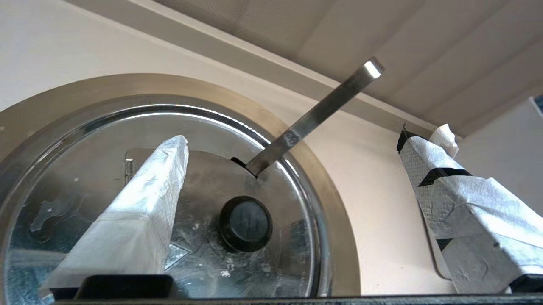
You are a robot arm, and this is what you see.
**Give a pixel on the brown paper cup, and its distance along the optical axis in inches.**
Brown paper cup not found

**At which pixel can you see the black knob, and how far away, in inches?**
(246, 223), 8.1 inches

